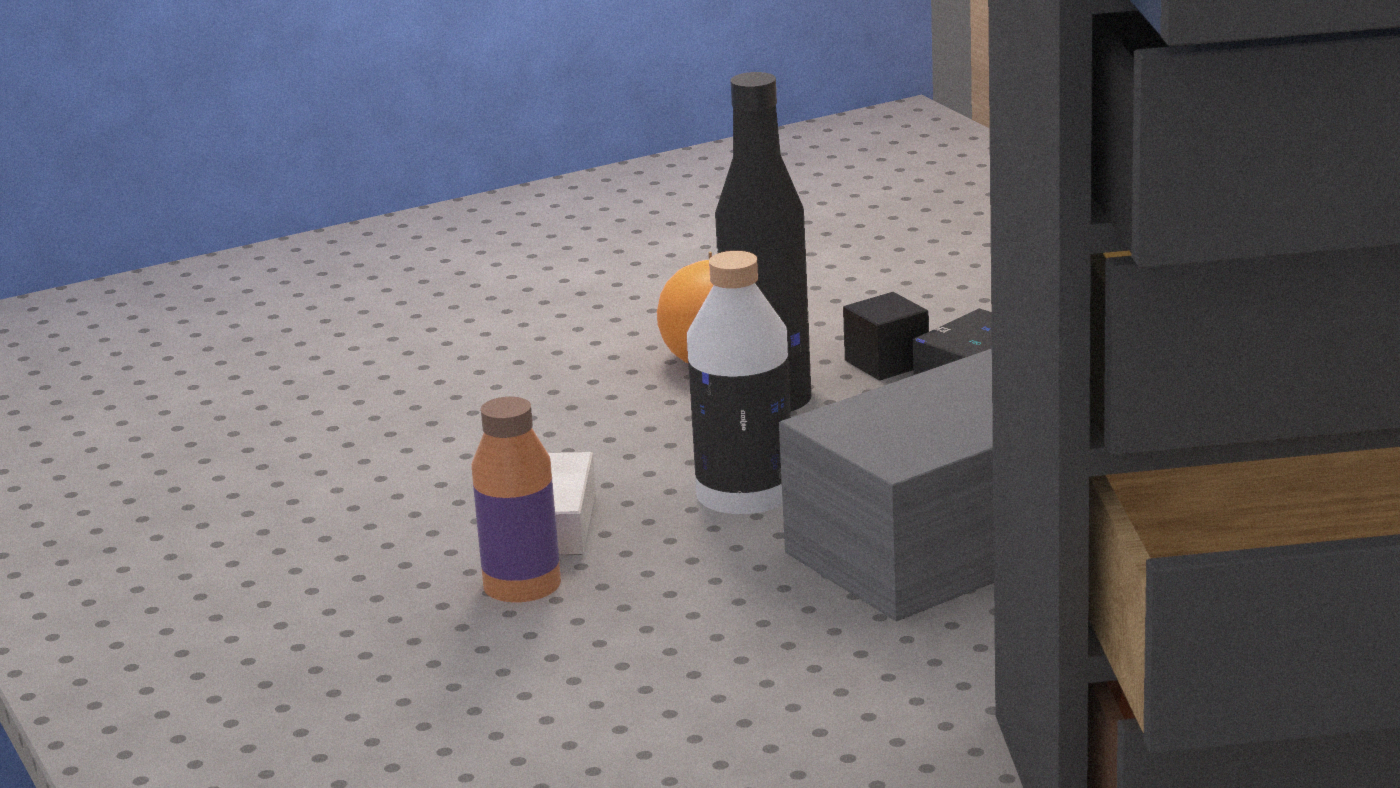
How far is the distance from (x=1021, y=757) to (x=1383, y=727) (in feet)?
0.809

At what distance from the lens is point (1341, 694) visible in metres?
1.224

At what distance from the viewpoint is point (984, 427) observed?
5.334 feet

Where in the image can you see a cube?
[883, 334]

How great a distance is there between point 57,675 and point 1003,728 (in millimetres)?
553

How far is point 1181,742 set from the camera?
1226 millimetres

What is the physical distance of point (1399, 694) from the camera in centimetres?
122.7

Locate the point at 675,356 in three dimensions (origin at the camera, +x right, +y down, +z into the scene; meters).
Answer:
(-0.018, -0.027, 1.968)

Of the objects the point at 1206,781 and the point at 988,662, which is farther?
the point at 988,662

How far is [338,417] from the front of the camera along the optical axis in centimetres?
190.4

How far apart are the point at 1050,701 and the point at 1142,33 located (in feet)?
1.071

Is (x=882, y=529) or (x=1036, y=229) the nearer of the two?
(x=1036, y=229)

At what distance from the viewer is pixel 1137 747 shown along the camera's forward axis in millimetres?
1281

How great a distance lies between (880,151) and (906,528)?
81.0cm

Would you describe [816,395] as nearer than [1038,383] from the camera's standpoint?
No

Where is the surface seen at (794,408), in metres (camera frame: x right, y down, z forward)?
(0.065, 0.010, 1.874)

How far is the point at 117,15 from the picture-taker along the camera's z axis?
2.101 m

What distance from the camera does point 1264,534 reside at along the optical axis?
4.499 feet
